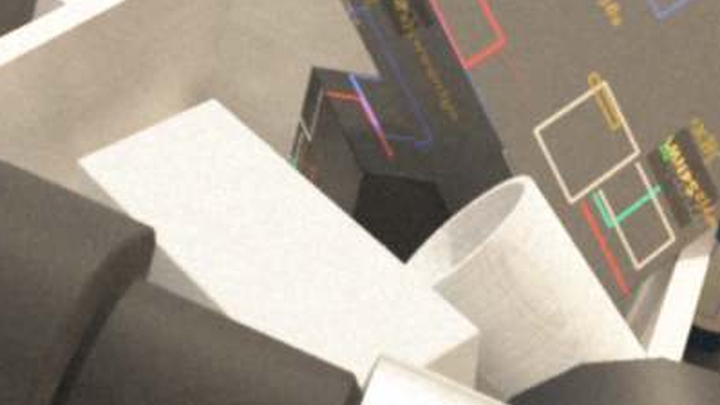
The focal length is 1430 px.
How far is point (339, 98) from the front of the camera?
704 millimetres

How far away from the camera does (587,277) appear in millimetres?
524

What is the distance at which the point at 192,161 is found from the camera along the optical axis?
0.538 m

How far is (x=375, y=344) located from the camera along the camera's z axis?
472mm

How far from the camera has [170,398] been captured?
0.838 feet

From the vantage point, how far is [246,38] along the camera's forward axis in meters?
0.816

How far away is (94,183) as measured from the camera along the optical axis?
1.738 feet

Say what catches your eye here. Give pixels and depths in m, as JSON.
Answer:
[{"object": "cup", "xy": [521, 290], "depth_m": 0.506}, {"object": "box", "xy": [272, 248], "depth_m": 0.504}]

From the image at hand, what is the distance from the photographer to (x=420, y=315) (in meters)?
0.482
